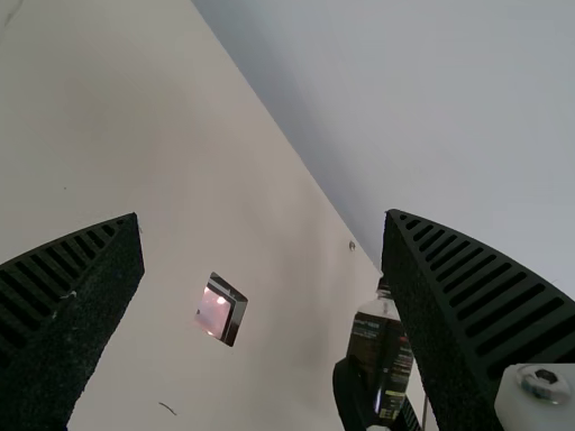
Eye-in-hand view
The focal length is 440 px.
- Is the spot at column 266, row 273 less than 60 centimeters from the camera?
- Yes
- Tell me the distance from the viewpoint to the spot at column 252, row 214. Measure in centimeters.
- 44.1 centimeters
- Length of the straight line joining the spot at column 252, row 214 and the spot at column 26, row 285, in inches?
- 13.8 inches
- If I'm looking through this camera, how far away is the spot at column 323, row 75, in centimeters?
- 45.8 centimeters
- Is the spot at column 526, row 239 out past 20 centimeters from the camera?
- Yes
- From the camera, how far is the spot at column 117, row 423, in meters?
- 0.310 meters
